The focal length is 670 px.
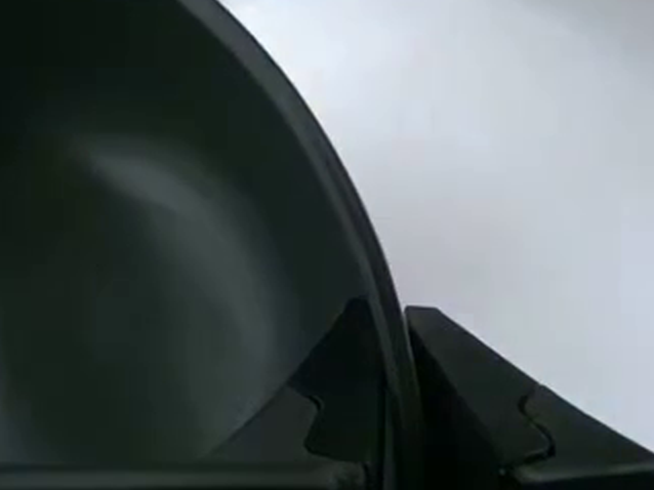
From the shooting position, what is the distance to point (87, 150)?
5.45 inches

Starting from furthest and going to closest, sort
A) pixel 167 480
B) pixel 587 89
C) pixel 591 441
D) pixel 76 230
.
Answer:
1. pixel 587 89
2. pixel 76 230
3. pixel 591 441
4. pixel 167 480

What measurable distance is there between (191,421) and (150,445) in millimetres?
10

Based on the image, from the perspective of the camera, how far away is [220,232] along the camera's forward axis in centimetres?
13.5

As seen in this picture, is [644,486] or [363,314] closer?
[644,486]

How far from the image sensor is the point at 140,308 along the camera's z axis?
0.140 metres

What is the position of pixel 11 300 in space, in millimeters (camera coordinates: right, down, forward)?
(-69, 12, 146)

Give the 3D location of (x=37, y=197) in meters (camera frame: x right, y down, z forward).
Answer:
(-0.062, -0.010, 0.143)

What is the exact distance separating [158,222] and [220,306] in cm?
2.2

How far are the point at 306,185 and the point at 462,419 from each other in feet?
0.184

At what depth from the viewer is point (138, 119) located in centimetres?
13.1

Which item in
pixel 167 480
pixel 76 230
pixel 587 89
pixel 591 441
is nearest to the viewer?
pixel 167 480

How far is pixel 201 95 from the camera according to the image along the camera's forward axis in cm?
12.0

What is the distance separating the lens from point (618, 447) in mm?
61

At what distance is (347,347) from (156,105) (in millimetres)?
67

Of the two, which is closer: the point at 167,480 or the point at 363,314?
the point at 167,480

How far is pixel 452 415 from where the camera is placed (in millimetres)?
73

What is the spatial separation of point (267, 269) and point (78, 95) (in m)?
0.051

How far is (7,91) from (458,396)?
0.109m

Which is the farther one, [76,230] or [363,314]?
[76,230]

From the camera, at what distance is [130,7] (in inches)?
4.31

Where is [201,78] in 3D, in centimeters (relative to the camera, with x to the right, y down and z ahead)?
(-2.2, -3.0, 11.7)

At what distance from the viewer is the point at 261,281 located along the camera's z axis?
0.132 meters
